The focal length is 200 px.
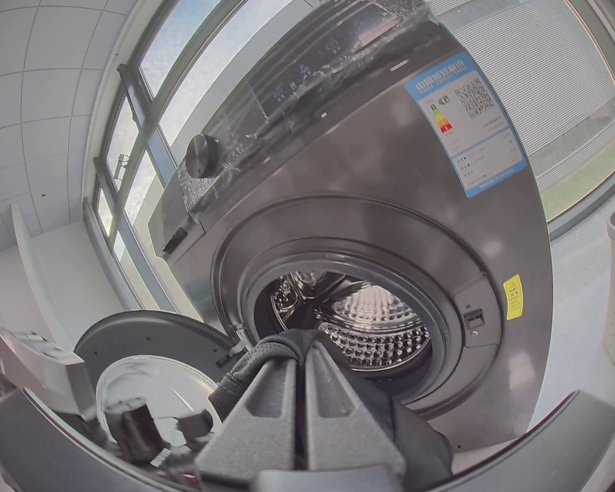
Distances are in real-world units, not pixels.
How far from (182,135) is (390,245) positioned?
1683 millimetres

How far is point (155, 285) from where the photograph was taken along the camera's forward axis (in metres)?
2.131

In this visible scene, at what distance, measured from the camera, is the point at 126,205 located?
1952mm

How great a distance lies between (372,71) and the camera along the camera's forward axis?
13.1 cm

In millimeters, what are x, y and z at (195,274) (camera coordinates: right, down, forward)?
(-214, 57, 354)

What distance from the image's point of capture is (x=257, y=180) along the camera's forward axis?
0.217 metres

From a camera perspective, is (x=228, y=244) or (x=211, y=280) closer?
(x=228, y=244)

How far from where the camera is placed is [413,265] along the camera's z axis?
197mm

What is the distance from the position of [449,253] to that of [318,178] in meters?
0.148

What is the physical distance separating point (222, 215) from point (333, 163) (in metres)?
0.169

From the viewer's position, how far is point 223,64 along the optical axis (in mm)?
903

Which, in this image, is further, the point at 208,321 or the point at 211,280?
the point at 208,321

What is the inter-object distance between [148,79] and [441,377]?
2471 millimetres

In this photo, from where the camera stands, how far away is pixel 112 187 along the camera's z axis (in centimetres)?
186.9

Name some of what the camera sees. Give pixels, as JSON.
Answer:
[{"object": "gridded panel ceiling", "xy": [22, 35]}]

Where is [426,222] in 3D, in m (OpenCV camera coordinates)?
(0.109, -0.020, 0.170)

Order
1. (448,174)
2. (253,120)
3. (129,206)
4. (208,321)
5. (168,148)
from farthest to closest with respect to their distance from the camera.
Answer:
(129,206) → (168,148) → (208,321) → (253,120) → (448,174)

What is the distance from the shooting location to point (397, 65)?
122 millimetres
